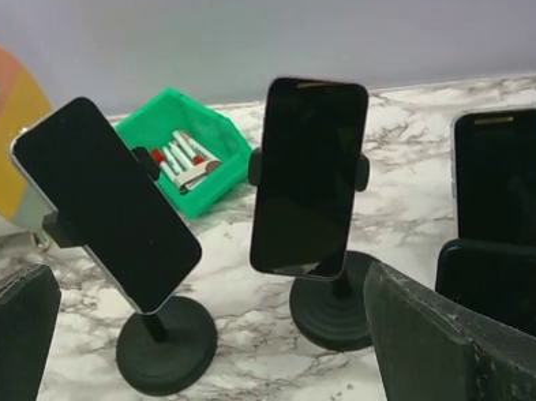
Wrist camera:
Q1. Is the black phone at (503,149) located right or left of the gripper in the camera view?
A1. right

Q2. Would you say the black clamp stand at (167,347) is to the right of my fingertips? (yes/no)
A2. no

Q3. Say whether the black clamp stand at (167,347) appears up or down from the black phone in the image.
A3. down

